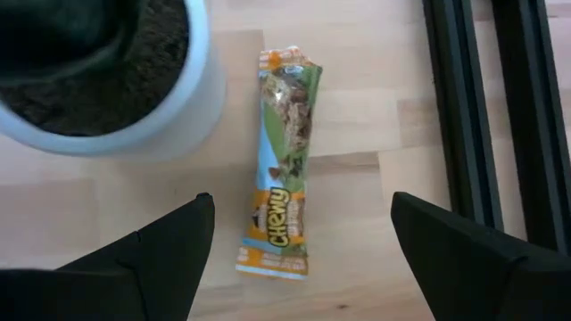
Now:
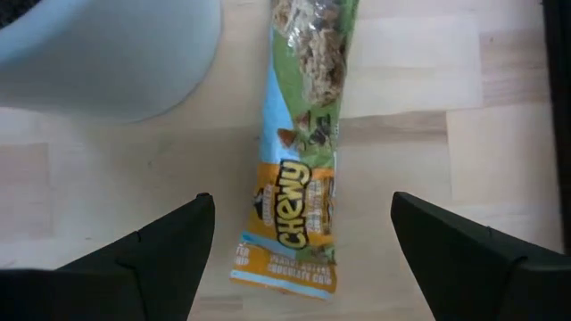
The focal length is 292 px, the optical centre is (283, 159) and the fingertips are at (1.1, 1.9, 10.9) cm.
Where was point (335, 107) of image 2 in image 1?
[305, 152]
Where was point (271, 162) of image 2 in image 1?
[264, 189]
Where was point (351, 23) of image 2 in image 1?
[313, 97]
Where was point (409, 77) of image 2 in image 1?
[352, 129]
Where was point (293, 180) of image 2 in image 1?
[278, 201]
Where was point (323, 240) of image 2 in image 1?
[299, 240]
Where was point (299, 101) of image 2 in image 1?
[282, 149]
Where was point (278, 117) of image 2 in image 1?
[268, 159]
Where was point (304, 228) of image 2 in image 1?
[286, 232]
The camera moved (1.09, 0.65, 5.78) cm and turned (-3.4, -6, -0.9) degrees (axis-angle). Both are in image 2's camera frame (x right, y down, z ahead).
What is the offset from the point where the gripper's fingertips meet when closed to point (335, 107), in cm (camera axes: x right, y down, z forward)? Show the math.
Same point in image 1: (305, 152)
Lens distortion: small
Corrected for the turn = (305, 152) rotated by (3.4, 6, 0.9) degrees = (336, 135)
Disparity in y = 135 − 107 = 28 px
Pixels from centre = 135 − 159 = -24 px
Depth = (focal length × move down − pixels from centre × move ahead) / disparity = (292 × 0.65 − (-24) × 5.78) / 28 = (189.8 − (-138.72)) / 28 = 328.52 / 28 = 11.7 cm
Right of the camera = (x − centre x) × depth / focal length = (335 − 283) × 11.7 / 292 = 2.1 cm
Down from the camera = (y − centre y) × depth / focal length = (107 − 159) × 11.7 / 292 = -2.1 cm
Offset = (right, down, depth) − fingertips = (2.1, -2.1, 11.7) − (1.1, 1.9, 10.9) = (1.0, -4.0, 0.8) cm
Between the fingers? no
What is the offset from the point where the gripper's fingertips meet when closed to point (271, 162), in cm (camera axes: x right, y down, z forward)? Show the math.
Same point in image 1: (264, 189)
Lens distortion: small
Corrected for the turn = (264, 189) rotated by (3.4, 6, 0.9) degrees = (294, 171)
Disparity in x = 294 − 271 = 23 px
Pixels from centre = 294 − 283 = 11 px
Depth = (focal length × move right − pixels from centre × move ahead) / disparity = (292 × 1.09 − 11 × 5.78) / 23 = (318.28 − 63.58) / 23 = 254.7 / 23 = 11.1 cm
Right of the camera = (x − centre x) × depth / focal length = (271 − 283) × 11.1 / 292 = -0.5 cm
Down from the camera = (y − centre y) × depth / focal length = (162 − 159) × 11.1 / 292 = 0.1 cm
Offset = (right, down, depth) − fingertips = (-0.5, 0.1, 11.1) − (1.1, 1.9, 10.9) = (-1.6, -1.8, 0.2) cm
Between the fingers? maybe
